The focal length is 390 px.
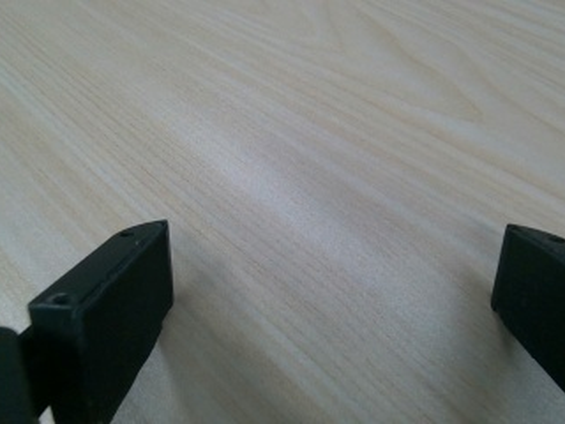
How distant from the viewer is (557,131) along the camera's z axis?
0.415 ft

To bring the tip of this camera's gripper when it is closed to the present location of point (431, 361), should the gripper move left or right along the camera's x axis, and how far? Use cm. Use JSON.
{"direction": "right", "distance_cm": 2.5}

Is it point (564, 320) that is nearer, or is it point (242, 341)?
point (564, 320)

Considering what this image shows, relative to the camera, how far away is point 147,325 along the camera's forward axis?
2.94 inches

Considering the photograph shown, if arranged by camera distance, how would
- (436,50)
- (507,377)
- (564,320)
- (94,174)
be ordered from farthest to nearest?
(436,50) > (94,174) > (507,377) > (564,320)

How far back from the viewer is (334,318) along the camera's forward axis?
0.101 metres

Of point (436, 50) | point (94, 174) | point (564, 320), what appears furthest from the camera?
point (436, 50)

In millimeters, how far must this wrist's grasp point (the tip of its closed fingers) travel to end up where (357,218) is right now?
11

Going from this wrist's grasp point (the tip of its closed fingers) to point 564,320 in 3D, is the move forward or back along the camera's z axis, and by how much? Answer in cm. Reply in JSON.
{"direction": "back", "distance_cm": 4.5}

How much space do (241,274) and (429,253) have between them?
0.054 metres

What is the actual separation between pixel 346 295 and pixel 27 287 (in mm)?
88

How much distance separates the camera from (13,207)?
0.119 metres

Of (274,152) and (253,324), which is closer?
(253,324)

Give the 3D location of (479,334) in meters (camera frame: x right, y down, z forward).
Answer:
(0.051, 0.032, 0.098)

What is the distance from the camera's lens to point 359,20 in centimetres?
15.4

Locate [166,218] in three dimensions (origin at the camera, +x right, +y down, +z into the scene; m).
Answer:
(-0.034, 0.002, 0.116)

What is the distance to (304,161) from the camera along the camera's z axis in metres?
0.124

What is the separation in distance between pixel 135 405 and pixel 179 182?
0.205 feet

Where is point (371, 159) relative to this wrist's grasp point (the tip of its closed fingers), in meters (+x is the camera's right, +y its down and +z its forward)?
(0.017, -0.023, 0.011)

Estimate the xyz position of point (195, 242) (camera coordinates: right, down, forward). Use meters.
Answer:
(-0.025, 0.009, 0.112)

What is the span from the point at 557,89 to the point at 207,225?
0.435 feet

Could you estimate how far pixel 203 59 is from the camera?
0.480 ft

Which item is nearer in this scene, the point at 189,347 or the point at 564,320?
the point at 564,320

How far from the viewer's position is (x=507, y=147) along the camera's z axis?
0.124 metres

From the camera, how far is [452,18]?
0.505 feet

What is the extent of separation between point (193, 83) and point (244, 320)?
88 mm

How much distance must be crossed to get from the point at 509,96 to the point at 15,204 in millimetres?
169
